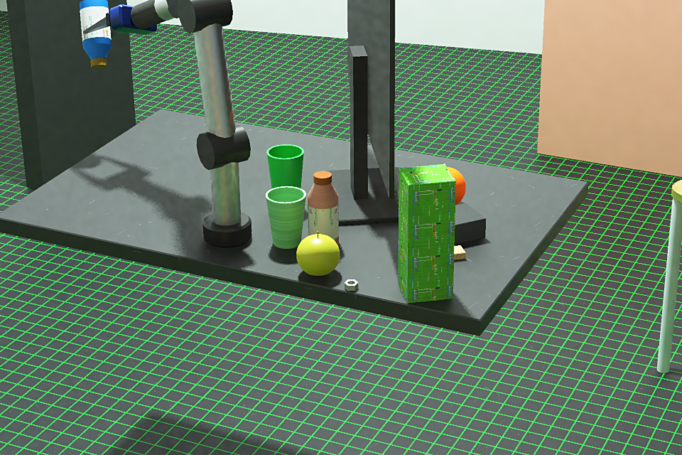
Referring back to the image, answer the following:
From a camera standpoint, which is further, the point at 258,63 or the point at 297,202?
the point at 258,63

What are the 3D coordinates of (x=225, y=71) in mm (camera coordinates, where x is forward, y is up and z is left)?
(2513, 255, 189)

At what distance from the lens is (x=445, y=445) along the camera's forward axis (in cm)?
323.8

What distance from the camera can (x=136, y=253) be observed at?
2.614 m

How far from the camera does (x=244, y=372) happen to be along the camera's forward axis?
3.514 meters

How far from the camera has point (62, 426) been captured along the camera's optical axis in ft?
10.882

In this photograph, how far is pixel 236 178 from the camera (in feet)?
8.441

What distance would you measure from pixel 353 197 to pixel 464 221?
9.71 inches

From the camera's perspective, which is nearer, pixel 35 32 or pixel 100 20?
pixel 100 20

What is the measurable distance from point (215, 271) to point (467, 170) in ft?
1.919

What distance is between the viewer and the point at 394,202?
8.979 feet

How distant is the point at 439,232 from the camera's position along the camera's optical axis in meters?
2.375

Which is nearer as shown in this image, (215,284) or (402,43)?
(215,284)

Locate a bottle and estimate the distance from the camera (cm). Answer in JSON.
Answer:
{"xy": [97, 38], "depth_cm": 288.3}

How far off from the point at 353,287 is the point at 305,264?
3.44 inches

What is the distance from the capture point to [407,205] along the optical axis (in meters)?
2.351

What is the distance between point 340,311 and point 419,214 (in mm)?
1436

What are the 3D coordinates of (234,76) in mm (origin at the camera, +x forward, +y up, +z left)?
(5277, 519, 368)

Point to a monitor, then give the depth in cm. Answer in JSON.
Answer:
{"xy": [370, 116], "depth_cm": 265.3}
